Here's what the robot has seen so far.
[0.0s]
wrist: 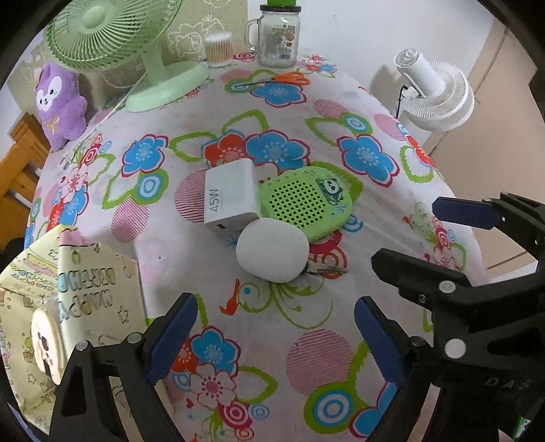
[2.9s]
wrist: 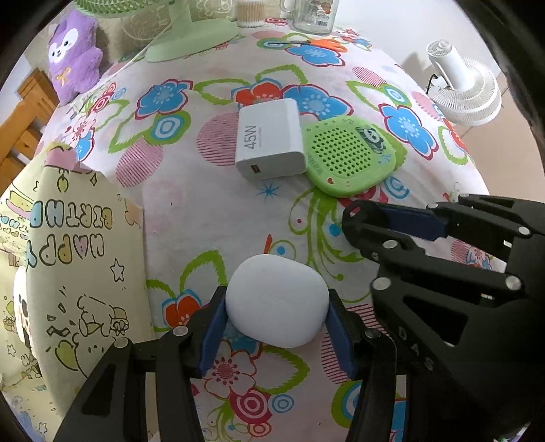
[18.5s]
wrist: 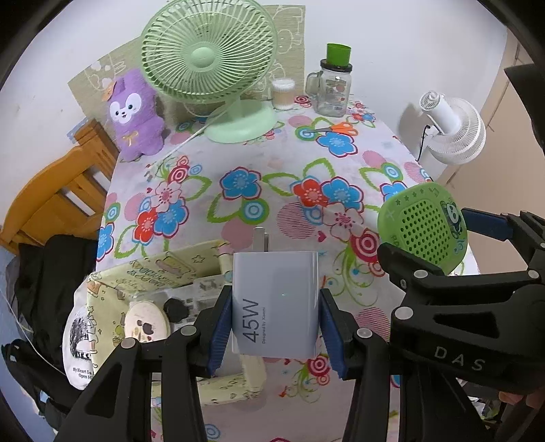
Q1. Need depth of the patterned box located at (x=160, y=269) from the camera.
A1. Approximately 8.3 inches.

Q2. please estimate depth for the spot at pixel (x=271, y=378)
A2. Roughly 8.7 inches.

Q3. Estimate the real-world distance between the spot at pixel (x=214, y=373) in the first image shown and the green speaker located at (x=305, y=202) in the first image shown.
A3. Looks like 6.8 inches.

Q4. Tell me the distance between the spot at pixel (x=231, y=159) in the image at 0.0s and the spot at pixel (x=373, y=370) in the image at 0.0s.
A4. Looks like 10.0 inches.

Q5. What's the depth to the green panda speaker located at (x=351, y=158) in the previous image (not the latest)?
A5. I'd say 6.0 inches.

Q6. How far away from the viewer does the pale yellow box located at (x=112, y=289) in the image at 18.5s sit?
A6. About 8.5 inches.

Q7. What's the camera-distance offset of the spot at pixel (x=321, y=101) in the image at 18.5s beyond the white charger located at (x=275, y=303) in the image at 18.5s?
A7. Around 12.0 inches, I think.

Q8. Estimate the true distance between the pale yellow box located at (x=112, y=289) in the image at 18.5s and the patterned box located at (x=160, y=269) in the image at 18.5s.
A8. Around 3.9 inches, point to point.

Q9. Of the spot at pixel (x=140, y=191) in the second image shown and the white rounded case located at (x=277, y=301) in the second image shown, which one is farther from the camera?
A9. Probably the spot at pixel (x=140, y=191) in the second image shown.

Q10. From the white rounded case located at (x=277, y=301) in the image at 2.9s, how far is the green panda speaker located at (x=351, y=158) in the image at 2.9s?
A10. Looks like 4.9 inches.

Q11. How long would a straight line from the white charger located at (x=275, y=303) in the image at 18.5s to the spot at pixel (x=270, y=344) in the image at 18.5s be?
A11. Estimated: 0.9 inches.

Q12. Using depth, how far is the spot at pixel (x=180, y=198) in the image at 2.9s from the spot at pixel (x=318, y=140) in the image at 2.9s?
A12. It comes to 4.6 inches.

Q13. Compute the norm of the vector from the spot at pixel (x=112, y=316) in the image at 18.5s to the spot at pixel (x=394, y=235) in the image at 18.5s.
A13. Best guess: 12.8 inches.

